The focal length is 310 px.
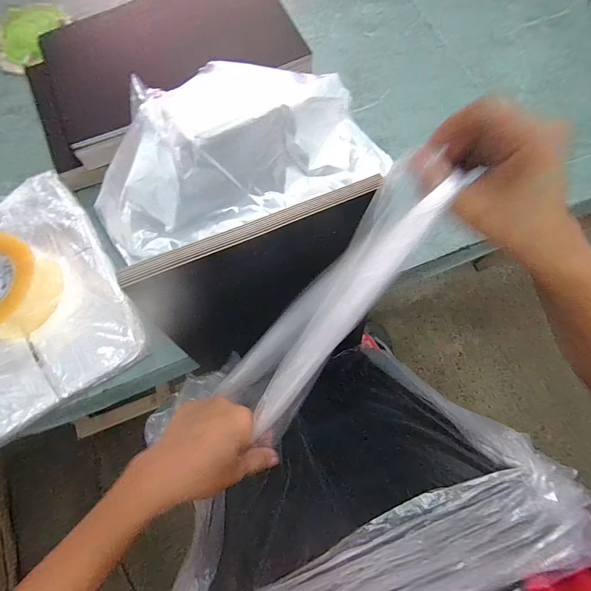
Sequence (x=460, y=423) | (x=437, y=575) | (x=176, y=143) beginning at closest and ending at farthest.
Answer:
(x=437, y=575) → (x=460, y=423) → (x=176, y=143)

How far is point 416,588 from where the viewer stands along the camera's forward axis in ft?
0.67

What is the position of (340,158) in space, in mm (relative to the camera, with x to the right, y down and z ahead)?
(67, -208, 481)

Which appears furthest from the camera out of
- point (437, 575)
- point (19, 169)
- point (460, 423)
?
point (19, 169)

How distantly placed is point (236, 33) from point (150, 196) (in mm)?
331

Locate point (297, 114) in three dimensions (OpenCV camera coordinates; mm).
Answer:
(1, -238, 415)

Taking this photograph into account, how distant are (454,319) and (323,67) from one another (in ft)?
1.63

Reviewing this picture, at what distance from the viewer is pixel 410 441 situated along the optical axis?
30.4 centimetres

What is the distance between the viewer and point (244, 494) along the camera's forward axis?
0.31m

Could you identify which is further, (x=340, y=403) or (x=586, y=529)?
(x=340, y=403)

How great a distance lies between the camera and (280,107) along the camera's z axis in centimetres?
39.5

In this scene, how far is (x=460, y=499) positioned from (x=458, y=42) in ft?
2.33

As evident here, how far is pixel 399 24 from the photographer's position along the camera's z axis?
0.59 m

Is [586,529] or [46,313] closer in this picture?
[586,529]

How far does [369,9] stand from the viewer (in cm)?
59.8

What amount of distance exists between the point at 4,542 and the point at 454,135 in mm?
1732

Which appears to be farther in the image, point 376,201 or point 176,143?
point 176,143

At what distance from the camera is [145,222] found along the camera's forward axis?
1.426 ft

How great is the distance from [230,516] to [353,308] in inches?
9.07

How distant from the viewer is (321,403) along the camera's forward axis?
42.3cm

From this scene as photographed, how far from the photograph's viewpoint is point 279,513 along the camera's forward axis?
27.4 centimetres

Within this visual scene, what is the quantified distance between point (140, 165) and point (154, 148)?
0.03 meters

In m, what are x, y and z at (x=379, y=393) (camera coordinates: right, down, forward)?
(0.105, 0.122, 0.398)
